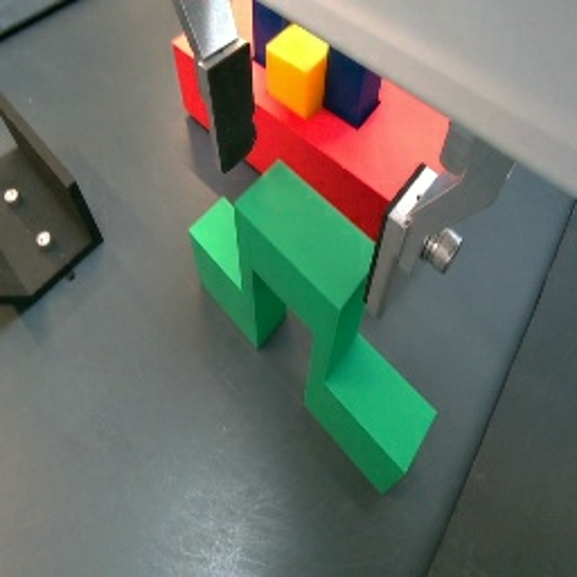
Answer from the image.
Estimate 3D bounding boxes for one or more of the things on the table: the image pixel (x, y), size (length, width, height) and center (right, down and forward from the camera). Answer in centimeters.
- green block: [282, 244], [15.8, 3.2, 10.0], [0.5, 0.9, 19.3] cm

